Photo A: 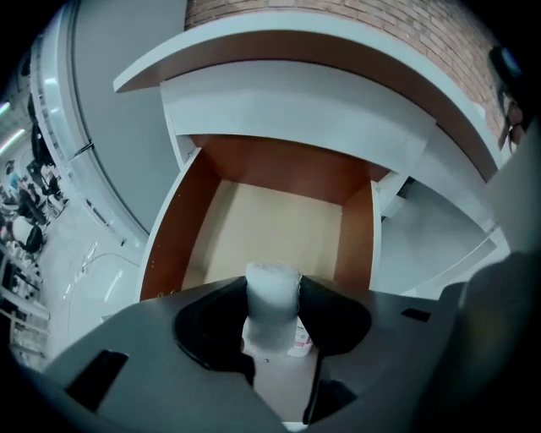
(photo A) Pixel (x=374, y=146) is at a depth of 9 centimetres.
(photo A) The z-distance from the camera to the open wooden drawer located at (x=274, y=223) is 22 centimetres.
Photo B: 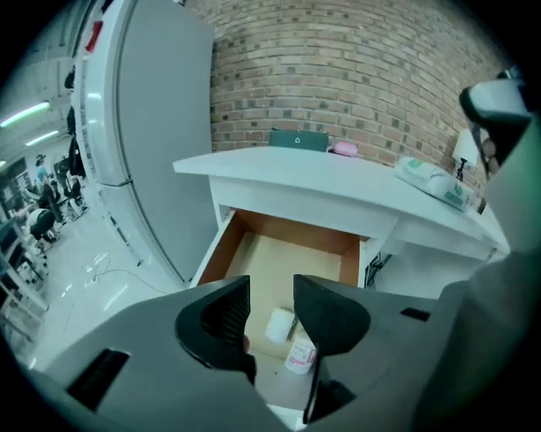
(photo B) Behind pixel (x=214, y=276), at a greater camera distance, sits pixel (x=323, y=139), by 22 centimetres.
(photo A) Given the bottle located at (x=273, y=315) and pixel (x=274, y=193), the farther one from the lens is pixel (x=274, y=193).
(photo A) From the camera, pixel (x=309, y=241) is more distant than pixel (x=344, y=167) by 7 centimetres.
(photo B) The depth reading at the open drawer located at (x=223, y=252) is 26 centimetres.
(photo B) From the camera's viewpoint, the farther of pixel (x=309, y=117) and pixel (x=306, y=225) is pixel (x=309, y=117).
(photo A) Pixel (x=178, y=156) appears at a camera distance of 16 centimetres.
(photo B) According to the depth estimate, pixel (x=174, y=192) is 51 centimetres from the camera.
